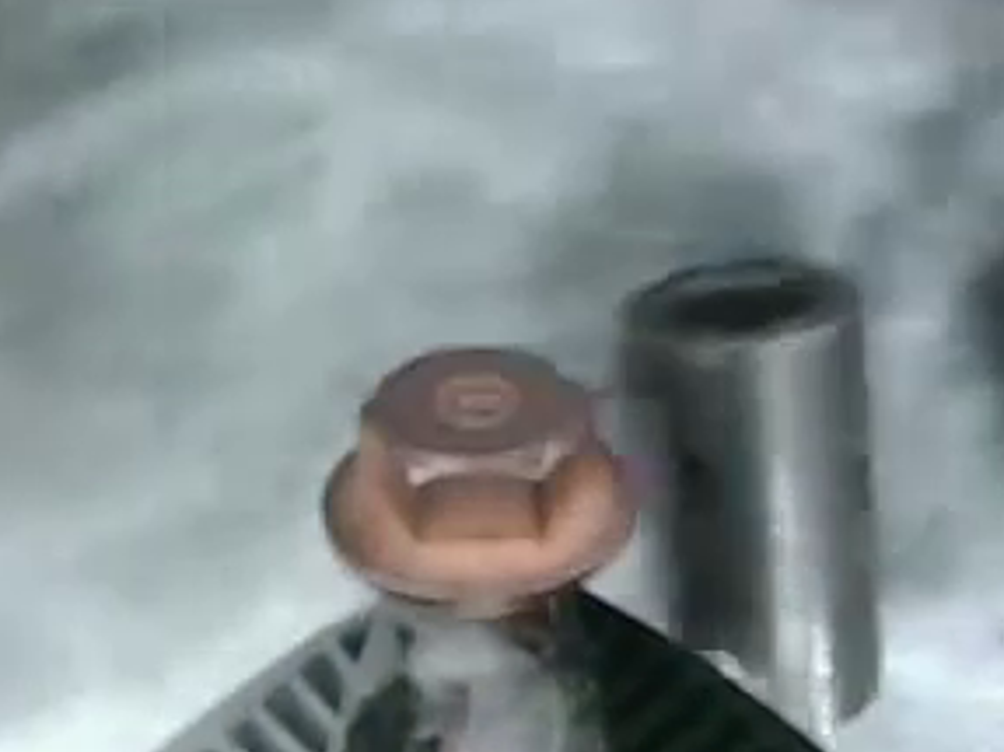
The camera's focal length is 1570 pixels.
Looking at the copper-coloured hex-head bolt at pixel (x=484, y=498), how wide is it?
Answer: 2.1 cm.
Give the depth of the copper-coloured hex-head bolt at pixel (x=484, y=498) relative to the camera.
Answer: 10.6 cm.
